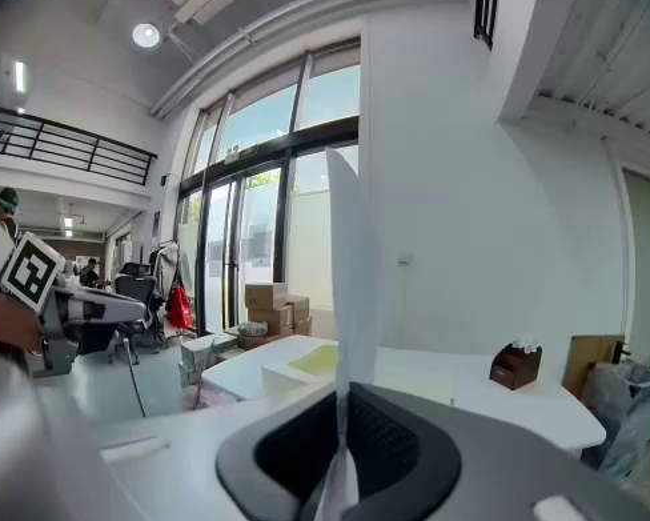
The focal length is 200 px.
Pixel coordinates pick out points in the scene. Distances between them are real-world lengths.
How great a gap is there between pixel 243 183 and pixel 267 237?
0.961m

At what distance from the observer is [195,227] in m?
3.159

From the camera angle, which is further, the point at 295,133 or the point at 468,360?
the point at 295,133

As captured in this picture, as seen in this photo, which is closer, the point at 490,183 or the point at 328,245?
the point at 490,183

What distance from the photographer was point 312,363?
656 mm

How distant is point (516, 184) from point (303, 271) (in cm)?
202.1

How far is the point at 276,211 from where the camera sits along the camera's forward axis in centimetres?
229.5

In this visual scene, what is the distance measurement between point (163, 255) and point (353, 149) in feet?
9.355

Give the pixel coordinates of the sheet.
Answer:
(350, 280)

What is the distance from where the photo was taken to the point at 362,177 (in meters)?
1.568

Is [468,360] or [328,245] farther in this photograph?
[328,245]

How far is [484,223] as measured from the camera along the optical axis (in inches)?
44.90

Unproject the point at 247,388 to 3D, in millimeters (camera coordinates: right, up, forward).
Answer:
(-238, -369, 507)

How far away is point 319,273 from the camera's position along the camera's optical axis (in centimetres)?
202.3

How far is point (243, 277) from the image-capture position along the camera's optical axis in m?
2.503

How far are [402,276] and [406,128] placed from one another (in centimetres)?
121.3

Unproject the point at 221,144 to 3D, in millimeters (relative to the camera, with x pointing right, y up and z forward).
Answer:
(-1783, 2007, 3109)

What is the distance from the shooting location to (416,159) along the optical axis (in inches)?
54.65
